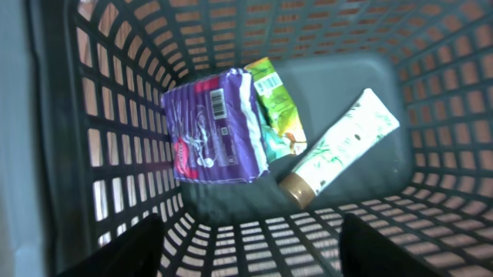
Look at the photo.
How should the barcode at (218, 103) be displaced, using the camera's left/right, up/down and forward/back directions, so that it sits where the yellow-green packet at (274, 98) is? Use cm. Roughly is fine. Answer: 7 to the right / 1 up / 5 forward
if the fingers only open to 8 cm, is the yellow-green packet narrow enough for them? Answer yes or no. Answer: Yes
